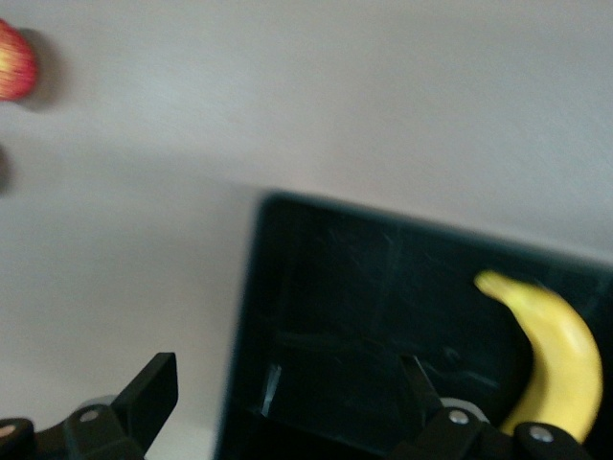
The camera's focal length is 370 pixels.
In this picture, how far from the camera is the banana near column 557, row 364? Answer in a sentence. The camera is separated from the banana near column 557, row 364 by 26.2 cm.
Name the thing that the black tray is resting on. A pale grey surface
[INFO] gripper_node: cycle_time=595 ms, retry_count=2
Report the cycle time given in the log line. The cycle time is 595 ms.
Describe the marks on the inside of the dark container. It has faint, pale scuffs and streaks on its dark surface.
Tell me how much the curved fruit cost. I can't tell its price from a photo.
